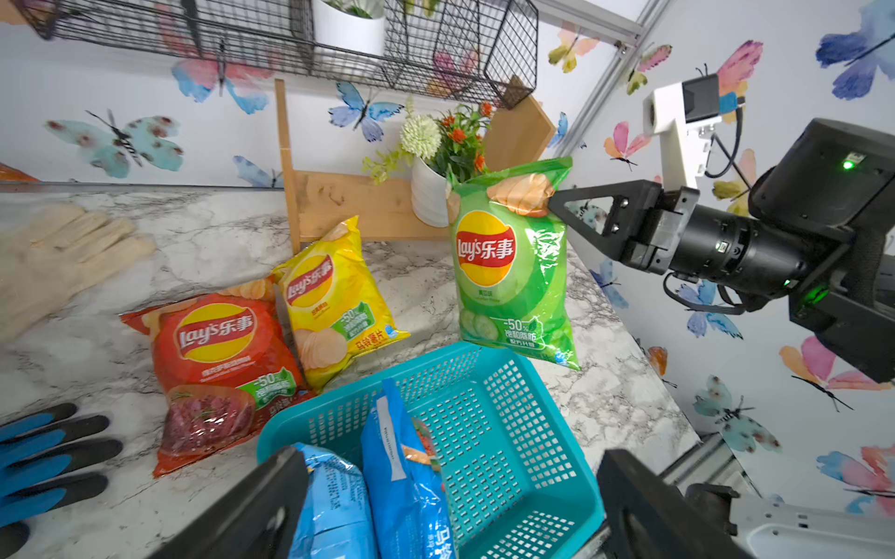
The green chip bag located at 508,237 — how far ahead of the fingertips along the approach axis?
a: 21.8 centimetres
b: 46.3 centimetres
Answer: a
What lateral offset separates the yellow bag located at 340,317 from the gripper's fingertips?
a: left 14.5 centimetres
b: right 14.5 centimetres
Answer: a
How far should the end effector advance along its axis to be level with the yellow bag located at 340,317?
a: 7.6 centimetres
b: 14.7 centimetres
c: 3.9 centimetres
d: 28.5 centimetres
Answer: d
The green chip bag located at 508,237, left or right of the fingertips, and how much?
a: right 5.3 centimetres
b: left 5.3 centimetres
Answer: a
